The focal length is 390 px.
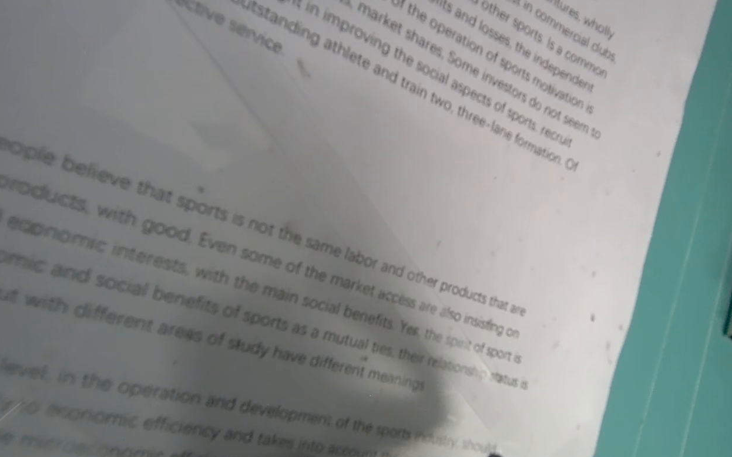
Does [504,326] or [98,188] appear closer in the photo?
[98,188]

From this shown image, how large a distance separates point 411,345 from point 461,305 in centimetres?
1.7

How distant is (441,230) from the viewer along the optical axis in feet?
0.340

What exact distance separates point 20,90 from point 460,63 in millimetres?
94

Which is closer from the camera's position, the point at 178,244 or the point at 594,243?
the point at 178,244

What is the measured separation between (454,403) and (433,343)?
0.017m

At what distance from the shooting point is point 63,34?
84 millimetres

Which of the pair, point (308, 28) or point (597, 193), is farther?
point (597, 193)

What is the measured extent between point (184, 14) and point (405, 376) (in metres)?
0.092

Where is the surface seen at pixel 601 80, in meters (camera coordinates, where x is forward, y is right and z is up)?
(0.116, 0.071, 0.041)

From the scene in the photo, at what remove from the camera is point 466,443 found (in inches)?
4.15

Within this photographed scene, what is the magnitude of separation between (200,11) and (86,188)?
1.63 inches

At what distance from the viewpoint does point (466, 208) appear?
0.345ft

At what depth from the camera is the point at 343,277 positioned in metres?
0.097

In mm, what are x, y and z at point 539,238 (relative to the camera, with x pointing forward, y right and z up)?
(111, 51, -3)

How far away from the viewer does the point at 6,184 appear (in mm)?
82

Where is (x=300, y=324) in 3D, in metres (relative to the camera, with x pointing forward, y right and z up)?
(0.095, -0.015, -0.022)

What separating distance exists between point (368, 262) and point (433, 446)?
51 mm

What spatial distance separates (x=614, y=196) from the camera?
0.117 meters

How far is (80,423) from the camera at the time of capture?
0.275 feet

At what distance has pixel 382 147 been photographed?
100 mm
